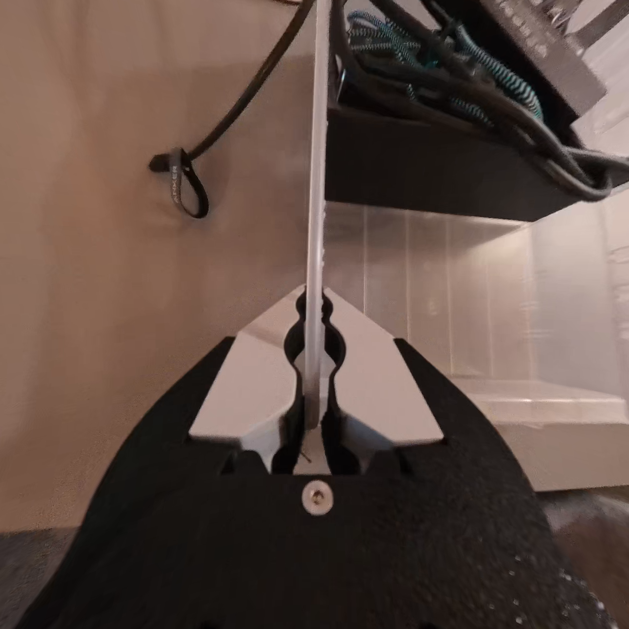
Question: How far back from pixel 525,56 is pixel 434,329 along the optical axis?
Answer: 7.6 centimeters.

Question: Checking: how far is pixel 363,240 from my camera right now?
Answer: 20.3 centimeters.

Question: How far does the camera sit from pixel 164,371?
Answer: 17.2 centimeters.

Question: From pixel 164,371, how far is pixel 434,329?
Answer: 19.4 centimeters.

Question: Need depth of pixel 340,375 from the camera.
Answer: 8.1 centimeters.

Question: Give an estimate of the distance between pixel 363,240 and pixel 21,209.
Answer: 23.2 centimeters.

